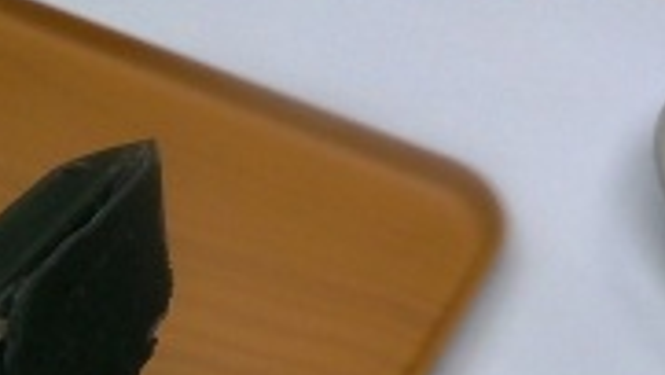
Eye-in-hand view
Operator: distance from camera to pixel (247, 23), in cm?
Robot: 39.2 centimetres
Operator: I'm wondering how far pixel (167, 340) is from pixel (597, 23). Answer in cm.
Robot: 27.4 centimetres
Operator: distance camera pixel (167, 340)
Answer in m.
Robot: 0.249 metres
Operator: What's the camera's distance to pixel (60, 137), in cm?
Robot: 32.1 centimetres
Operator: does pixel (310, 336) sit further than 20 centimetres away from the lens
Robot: yes
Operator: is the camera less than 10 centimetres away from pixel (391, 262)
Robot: no
